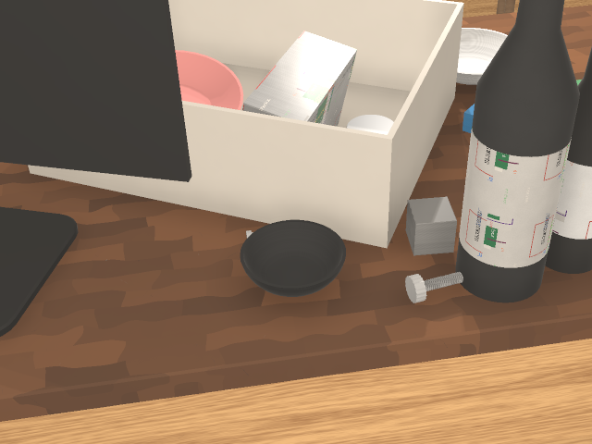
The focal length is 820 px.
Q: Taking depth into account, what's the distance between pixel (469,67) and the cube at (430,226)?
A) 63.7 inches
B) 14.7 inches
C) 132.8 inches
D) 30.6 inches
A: B
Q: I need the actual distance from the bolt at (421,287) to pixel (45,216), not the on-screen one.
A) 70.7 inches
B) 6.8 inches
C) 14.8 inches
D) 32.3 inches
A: C
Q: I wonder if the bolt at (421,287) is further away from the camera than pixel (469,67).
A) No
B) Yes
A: A
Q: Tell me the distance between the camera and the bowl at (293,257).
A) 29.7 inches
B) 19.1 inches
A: A
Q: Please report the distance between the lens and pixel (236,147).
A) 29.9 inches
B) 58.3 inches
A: A
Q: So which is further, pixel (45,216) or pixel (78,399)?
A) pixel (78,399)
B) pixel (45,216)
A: B
